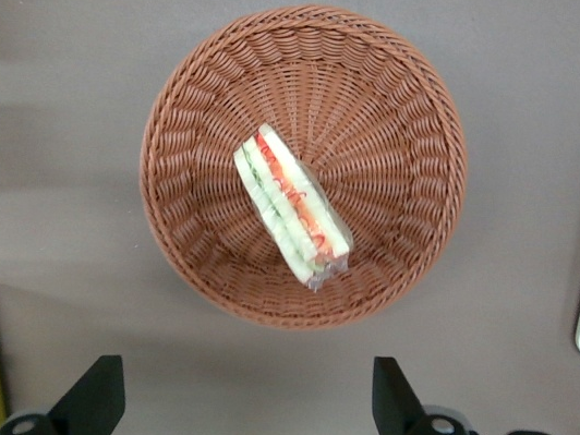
Is point [152, 97] nearer the camera than point [381, 53] is?
Nope
Compute the depth of point [436, 231] in camera coordinates. Use centimeters. Round it. Digits only.
39
What's the depth to point [491, 407] (centimeters)? Round it. Digits only.
51
